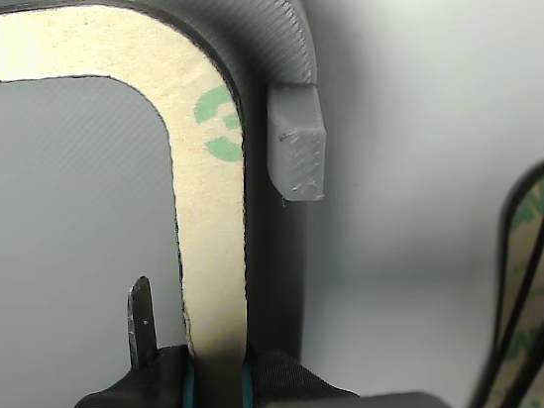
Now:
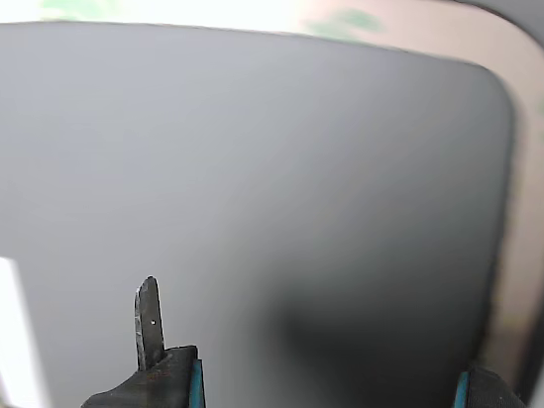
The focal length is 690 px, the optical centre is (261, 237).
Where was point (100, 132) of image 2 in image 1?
out of view
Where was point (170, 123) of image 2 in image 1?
out of view
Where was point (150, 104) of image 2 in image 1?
out of view
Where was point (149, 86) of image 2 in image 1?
out of view
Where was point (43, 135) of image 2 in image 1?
out of view
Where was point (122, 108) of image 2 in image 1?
out of view
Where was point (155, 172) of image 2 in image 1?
out of view
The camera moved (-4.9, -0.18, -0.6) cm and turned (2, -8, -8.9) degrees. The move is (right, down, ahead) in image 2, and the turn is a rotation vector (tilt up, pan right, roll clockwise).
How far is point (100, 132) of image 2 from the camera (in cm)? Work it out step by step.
Same point in image 1: out of view, so can't triangulate
Estimated depth ~ 15.5 cm
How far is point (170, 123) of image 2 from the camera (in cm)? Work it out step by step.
Same point in image 1: out of view, so can't triangulate
Estimated depth ~ 14.9 cm
